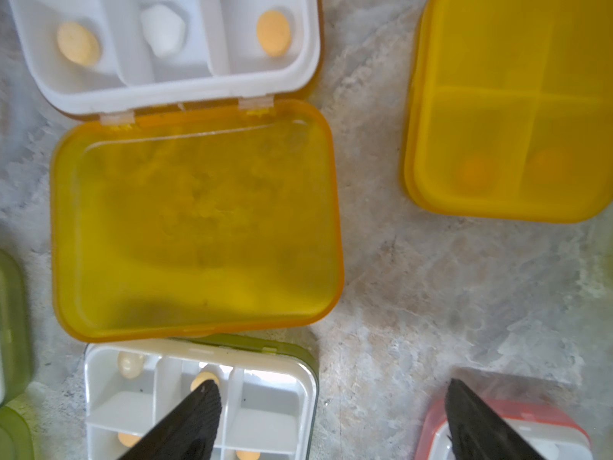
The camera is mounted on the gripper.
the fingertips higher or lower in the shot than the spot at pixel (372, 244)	lower
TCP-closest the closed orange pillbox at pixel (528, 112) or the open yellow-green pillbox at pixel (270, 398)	open yellow-green pillbox
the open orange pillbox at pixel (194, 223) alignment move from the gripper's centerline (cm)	left by 6 / up by 5
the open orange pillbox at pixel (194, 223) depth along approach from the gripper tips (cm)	4
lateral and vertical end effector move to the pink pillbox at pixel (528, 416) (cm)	right by 9 / down by 3
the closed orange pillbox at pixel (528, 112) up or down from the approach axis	up
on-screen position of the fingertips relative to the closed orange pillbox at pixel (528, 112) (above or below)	below
